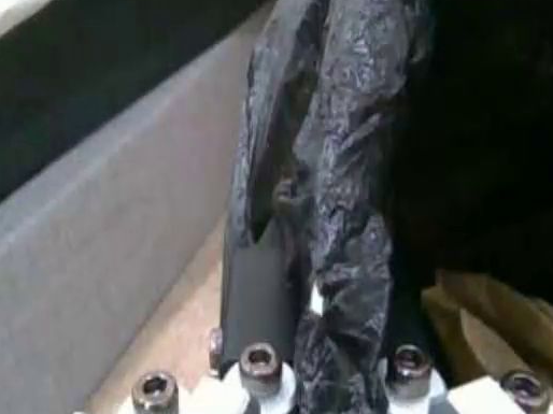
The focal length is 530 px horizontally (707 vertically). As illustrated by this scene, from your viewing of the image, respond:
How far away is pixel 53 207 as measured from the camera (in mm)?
493

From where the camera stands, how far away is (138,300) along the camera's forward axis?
0.614 meters

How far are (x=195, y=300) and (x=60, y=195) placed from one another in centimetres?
20.8

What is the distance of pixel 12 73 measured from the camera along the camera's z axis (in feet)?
1.511

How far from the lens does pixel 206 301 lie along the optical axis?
2.114ft

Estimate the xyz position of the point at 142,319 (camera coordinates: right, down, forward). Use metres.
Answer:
(-0.161, 0.102, 0.623)

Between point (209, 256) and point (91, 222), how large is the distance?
199 millimetres

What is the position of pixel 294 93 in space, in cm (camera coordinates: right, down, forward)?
(0.4, -2.2, 13.5)

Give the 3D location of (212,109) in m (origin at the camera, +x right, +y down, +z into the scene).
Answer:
(-0.086, -0.097, 0.700)

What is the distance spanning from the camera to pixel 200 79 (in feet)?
2.202

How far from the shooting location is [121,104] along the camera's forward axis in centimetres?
57.3

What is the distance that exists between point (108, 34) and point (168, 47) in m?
0.093

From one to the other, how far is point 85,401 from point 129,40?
0.975ft

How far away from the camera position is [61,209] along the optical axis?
50.2 cm

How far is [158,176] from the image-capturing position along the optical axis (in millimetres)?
620

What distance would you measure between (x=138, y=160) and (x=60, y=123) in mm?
95

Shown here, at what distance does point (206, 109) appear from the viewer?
689 mm
